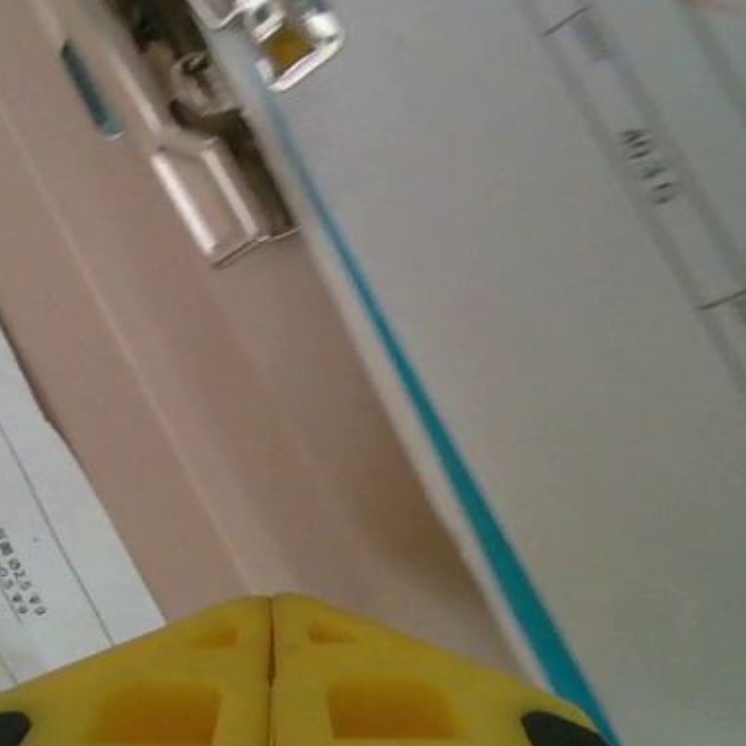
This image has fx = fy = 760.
the metal clip @ [226, 2] camera range ... 9.6 centimetres.
the metal clip @ [226, 2] left/right from fingers ... 0.6 centimetres left.
fingertips to the teal sheet @ [462, 487] ... 3.0 centimetres.
up-down alignment to the metal clip @ [226, 2], tool frame ... 6.9 centimetres up.
